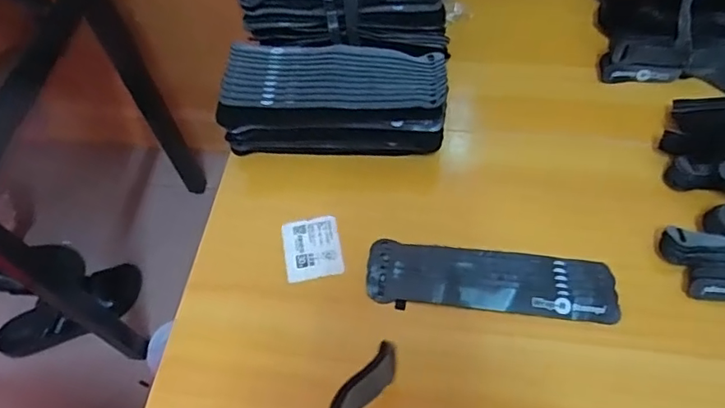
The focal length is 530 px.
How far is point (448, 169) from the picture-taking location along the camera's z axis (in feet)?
1.89

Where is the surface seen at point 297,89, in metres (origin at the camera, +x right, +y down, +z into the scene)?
(-0.059, -0.104, 0.487)

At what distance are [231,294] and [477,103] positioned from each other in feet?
1.08

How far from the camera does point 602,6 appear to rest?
1.986 feet

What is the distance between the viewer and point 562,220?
20.40 inches

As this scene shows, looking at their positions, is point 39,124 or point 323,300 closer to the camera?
point 323,300

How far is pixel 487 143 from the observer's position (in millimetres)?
572

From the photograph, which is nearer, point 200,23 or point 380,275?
point 380,275

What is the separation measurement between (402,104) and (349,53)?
7.8 centimetres

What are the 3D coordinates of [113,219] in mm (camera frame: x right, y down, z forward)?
(-597, 37, 1284)

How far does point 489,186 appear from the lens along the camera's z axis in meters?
0.56

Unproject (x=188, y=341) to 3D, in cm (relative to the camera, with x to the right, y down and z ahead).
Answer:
(-14.3, 11.3, 43.9)

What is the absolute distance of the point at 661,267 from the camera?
0.47 m

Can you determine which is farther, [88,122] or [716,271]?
[88,122]

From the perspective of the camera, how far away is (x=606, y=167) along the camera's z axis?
52.1cm

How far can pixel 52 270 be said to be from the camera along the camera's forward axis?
0.95 meters

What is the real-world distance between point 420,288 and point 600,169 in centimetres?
22.5

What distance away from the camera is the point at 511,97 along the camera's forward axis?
0.58 metres

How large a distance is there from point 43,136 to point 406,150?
37.87 inches

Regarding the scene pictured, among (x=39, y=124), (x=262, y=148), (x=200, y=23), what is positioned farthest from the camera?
(x=39, y=124)

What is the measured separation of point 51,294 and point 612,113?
0.92m

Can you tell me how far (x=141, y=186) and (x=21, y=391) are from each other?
0.46 m

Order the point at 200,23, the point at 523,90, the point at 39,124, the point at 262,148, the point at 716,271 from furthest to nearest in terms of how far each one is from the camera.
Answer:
the point at 39,124 → the point at 200,23 → the point at 523,90 → the point at 262,148 → the point at 716,271
